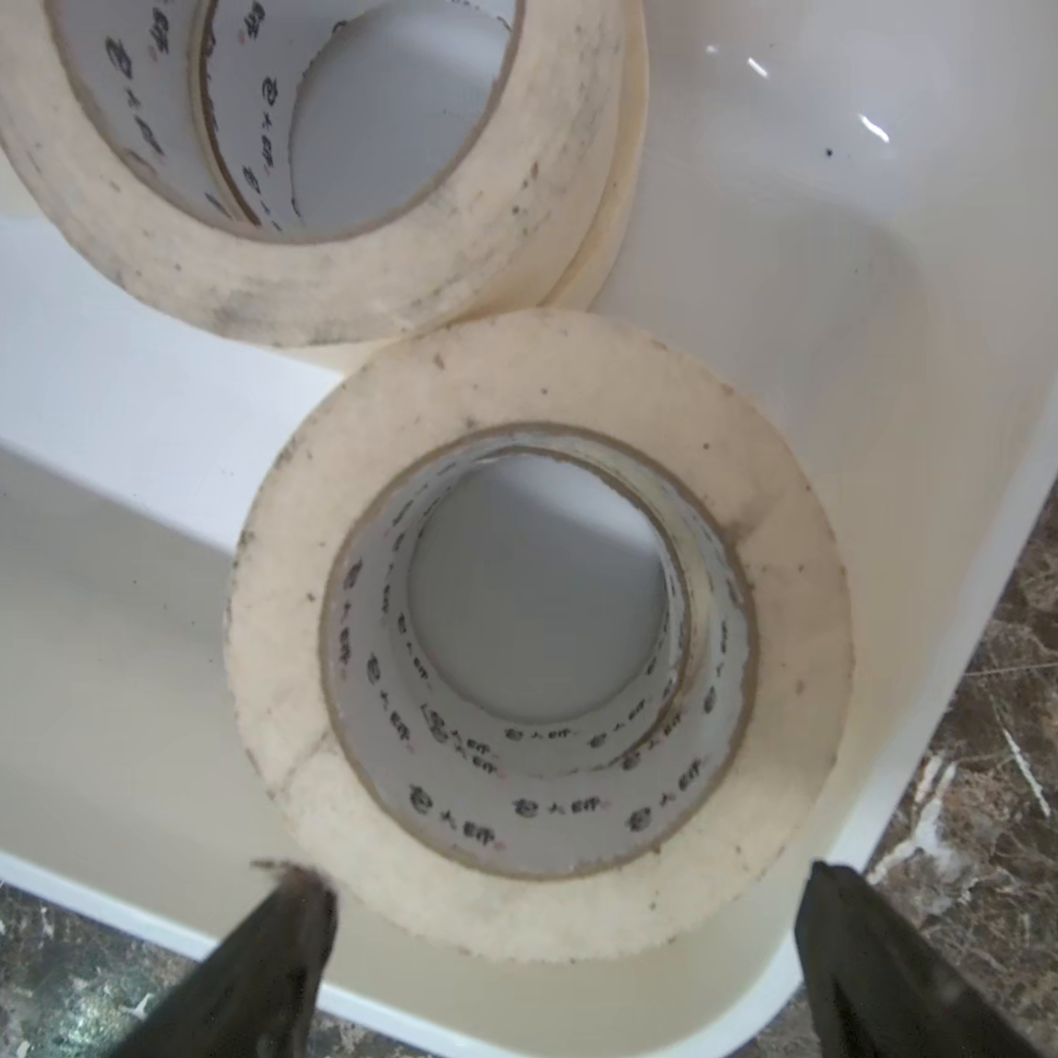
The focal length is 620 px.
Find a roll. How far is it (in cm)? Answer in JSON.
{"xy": [563, 838], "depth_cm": 12.8}
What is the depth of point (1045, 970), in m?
0.202
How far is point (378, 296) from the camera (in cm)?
10.6
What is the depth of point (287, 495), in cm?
11.2
